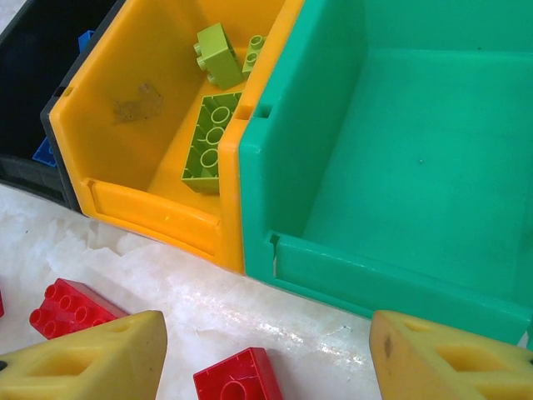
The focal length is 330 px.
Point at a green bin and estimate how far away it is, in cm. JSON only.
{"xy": [415, 158], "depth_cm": 17.8}
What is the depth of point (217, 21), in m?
0.245
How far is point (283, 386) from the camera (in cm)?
15.8
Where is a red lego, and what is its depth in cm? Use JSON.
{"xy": [241, 380], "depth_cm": 14.7}
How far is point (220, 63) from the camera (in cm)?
22.9
